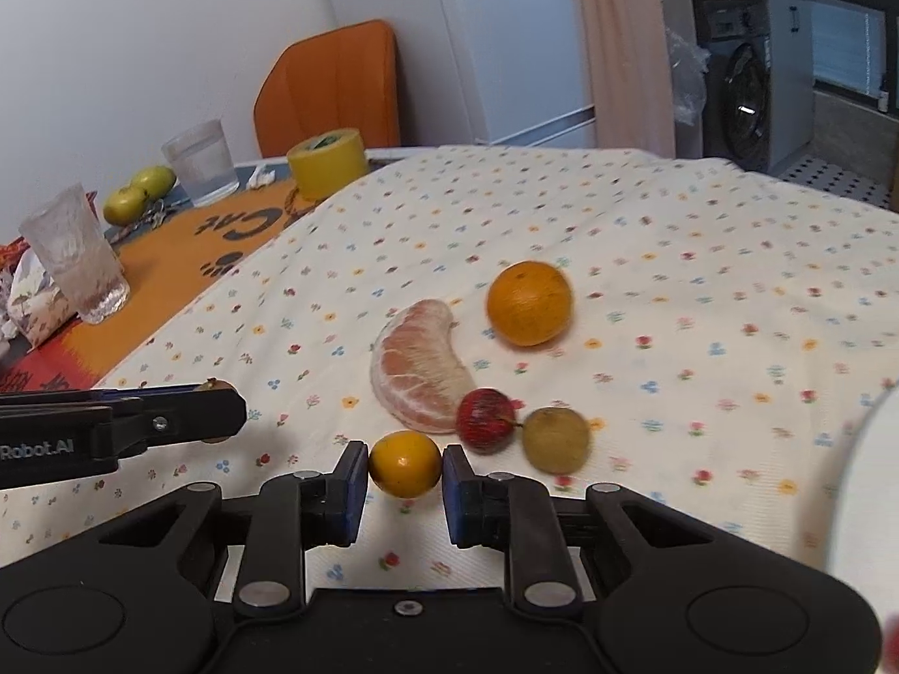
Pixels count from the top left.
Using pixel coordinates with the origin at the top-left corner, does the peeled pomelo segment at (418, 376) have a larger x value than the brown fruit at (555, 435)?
no

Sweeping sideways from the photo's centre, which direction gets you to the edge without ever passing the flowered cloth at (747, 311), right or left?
left

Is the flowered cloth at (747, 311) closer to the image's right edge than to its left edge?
yes

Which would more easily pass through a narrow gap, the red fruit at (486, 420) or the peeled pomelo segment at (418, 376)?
the red fruit

